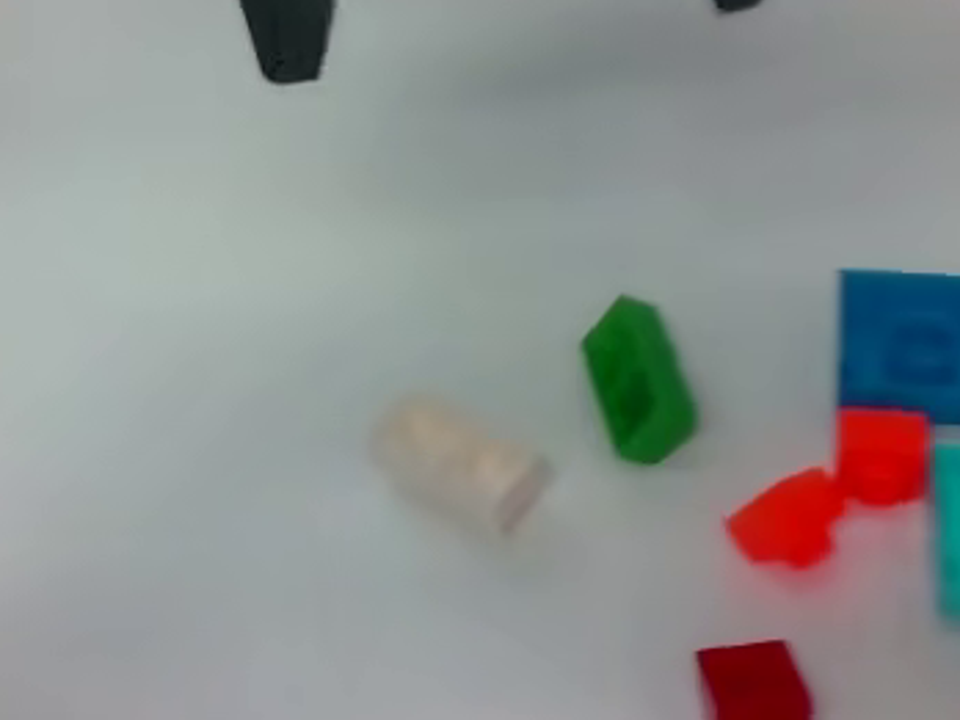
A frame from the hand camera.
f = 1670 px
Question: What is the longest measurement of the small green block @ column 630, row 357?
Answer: I'd guess 33 mm.

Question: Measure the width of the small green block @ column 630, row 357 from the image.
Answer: Around 19 mm, I'd say.

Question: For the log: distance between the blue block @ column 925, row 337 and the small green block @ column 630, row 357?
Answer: It's about 57 mm.

